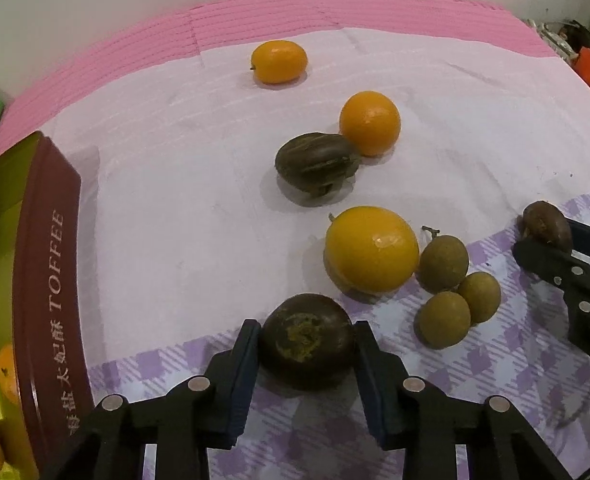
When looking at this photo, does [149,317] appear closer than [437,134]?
Yes

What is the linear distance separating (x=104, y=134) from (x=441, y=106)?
262 millimetres

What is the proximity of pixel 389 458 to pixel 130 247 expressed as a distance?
167 mm

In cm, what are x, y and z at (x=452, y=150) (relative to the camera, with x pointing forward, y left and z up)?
(17.3, -10.6, 6.2)

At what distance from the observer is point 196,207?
15.4cm

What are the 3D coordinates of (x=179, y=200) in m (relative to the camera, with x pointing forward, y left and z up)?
(0.156, 0.064, 0.022)

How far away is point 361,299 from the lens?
132mm

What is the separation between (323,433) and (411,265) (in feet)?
0.266

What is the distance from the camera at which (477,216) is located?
0.501 feet

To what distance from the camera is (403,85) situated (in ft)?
0.665

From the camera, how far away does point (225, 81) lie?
0.670 feet

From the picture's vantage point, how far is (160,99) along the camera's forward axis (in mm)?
198

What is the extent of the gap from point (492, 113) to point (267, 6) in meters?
0.277

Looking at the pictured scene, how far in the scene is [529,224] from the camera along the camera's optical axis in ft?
0.439

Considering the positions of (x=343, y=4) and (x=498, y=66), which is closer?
(x=498, y=66)

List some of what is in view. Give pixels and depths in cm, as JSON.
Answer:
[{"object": "wrinkled dark fruit", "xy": [316, 162], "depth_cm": 13.2}, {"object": "open gold-lined tin", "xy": [50, 262], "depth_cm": 11.4}, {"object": "dark brown round fruit", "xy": [307, 340], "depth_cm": 10.3}]

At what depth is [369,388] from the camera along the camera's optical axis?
0.263ft

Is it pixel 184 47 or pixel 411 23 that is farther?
pixel 411 23
